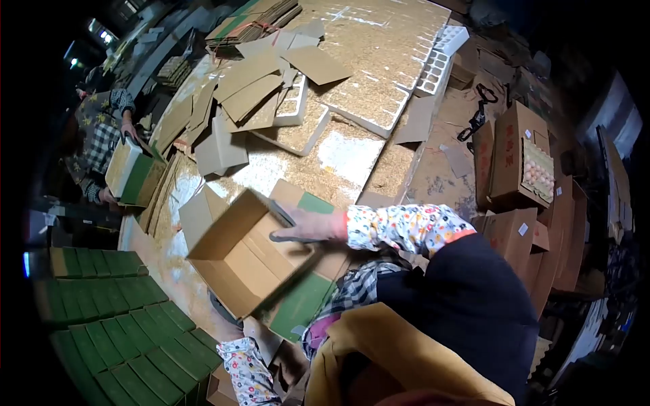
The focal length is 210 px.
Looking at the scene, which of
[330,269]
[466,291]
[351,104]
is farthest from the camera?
[351,104]

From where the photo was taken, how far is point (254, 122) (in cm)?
53.2

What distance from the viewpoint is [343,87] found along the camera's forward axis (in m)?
0.628

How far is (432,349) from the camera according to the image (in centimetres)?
12.8

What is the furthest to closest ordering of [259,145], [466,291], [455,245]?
[259,145] > [455,245] > [466,291]

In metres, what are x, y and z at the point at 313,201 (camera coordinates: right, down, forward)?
(-0.073, -0.014, 0.569)

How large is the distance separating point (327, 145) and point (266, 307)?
0.553 metres

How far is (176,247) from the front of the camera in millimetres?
654

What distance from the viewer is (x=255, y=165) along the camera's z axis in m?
0.688

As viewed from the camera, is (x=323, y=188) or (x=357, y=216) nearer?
(x=357, y=216)

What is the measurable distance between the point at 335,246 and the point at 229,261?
31.6 cm

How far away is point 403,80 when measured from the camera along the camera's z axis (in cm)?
61.6

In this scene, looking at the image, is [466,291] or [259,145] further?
[259,145]

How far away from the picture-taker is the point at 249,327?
61.4 cm

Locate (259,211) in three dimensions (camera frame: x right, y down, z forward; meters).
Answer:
(-0.219, 0.015, 0.537)

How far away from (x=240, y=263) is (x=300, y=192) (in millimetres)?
269

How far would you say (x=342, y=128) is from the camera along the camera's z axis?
67.3 centimetres

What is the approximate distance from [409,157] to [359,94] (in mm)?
320

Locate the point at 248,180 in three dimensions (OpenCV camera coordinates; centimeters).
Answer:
(-32.3, -9.3, 67.8)

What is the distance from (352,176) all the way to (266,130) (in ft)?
1.055

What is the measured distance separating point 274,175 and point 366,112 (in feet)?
1.218

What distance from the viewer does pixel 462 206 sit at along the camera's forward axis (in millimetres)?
1345

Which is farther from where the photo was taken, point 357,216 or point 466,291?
point 357,216
